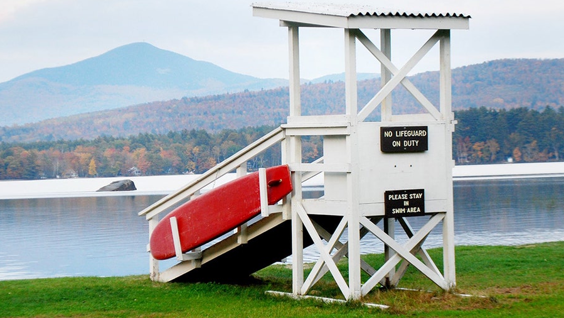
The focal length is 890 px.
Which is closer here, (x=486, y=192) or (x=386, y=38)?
(x=386, y=38)

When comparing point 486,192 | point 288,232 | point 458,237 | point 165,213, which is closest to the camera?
point 288,232

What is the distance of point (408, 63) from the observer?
1542cm

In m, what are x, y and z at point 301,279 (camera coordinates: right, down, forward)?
(0.35, 2.16, 15.94)

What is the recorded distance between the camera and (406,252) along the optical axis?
1527 centimetres

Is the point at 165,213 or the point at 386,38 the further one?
the point at 165,213

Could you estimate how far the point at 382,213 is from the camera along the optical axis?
15.0 m

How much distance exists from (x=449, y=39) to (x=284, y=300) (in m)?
5.43

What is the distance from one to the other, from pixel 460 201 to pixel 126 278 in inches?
1671

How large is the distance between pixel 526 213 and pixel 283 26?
1276 inches

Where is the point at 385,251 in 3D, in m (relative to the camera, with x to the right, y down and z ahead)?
(1.93, 1.71, 16.57)

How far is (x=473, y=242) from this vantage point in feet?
102

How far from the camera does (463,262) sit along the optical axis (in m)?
20.5

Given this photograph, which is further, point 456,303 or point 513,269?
point 513,269

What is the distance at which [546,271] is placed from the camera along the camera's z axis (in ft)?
59.5

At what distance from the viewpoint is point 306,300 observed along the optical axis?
15.4 metres

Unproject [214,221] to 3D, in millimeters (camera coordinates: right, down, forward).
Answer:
(-1257, 1158, 16472)

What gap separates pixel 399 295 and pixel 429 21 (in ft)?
15.5

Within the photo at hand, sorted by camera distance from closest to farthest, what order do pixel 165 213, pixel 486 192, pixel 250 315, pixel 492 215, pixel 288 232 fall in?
pixel 250 315 < pixel 288 232 < pixel 492 215 < pixel 165 213 < pixel 486 192

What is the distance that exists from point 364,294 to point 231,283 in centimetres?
419

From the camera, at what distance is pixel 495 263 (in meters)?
20.1

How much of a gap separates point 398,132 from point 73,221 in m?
40.2

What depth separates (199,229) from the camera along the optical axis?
16697 mm
